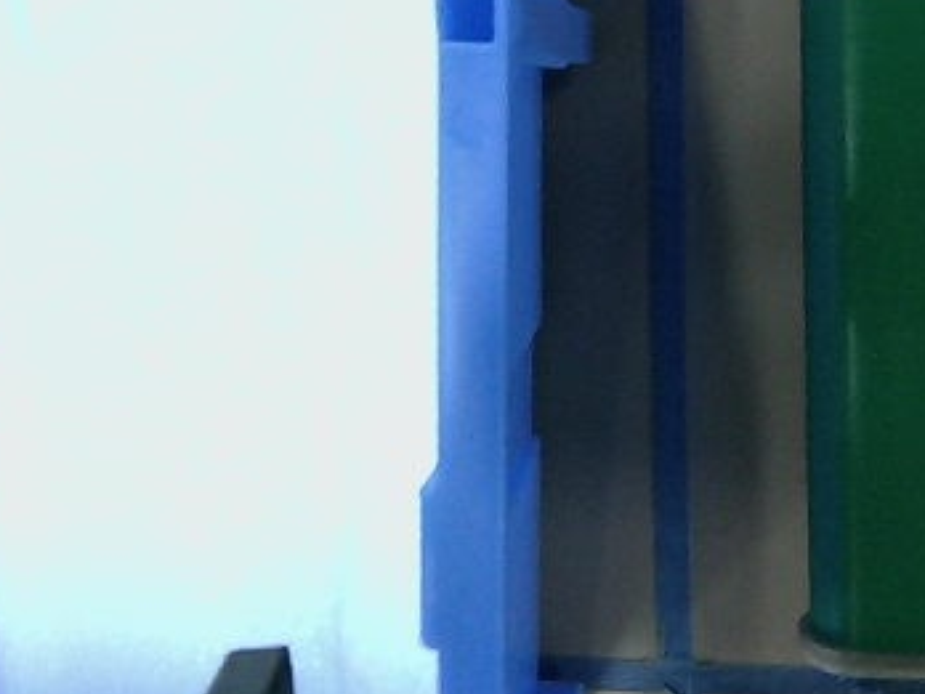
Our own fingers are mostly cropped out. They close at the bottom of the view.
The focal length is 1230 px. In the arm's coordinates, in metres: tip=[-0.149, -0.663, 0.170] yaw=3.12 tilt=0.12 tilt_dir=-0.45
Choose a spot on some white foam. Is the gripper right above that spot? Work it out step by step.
White foam: at (166, 107)
Going straight down, the gripper lands at: (686, 394)
Offset right in the picture ~ -0.130 m
Offset up in the picture ~ 0.081 m
Picture right, in the arm's axes = (cos(yaw), sin(yaw)) = (cos(3.12), sin(3.12)) = (-1.000, 0.022)
Picture up, in the arm's axes = (-sin(yaw), cos(yaw)) = (-0.022, -1.000)
Move = offset right * picture right + offset up * picture up = -0.130 * (-1.000, 0.022) + 0.081 * (-0.022, -1.000) = (0.128, -0.084) m
Goal = tip + move = (-0.149, -0.663) + (0.128, -0.084) = (-0.021, -0.747) m
Length of the move = sqrt(0.128**2 + (-0.084)**2) = 0.153 m
Lined up (within 0.02 m)? 0.153 >= 0.02, so no
